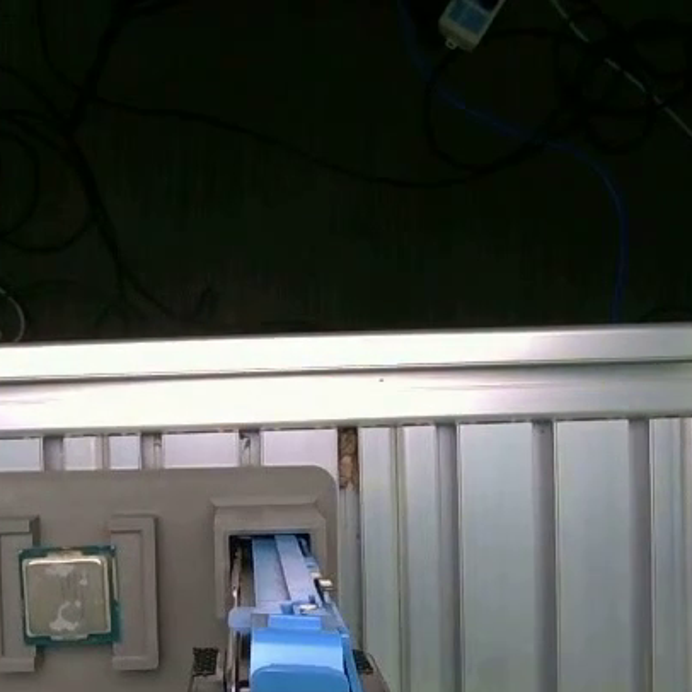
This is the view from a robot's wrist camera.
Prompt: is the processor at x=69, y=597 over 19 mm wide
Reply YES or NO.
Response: YES

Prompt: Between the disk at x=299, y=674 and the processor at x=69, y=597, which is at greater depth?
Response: processor

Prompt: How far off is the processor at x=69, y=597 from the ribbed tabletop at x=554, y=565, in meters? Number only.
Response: 0.195

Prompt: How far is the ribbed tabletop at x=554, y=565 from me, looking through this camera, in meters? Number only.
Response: 0.276

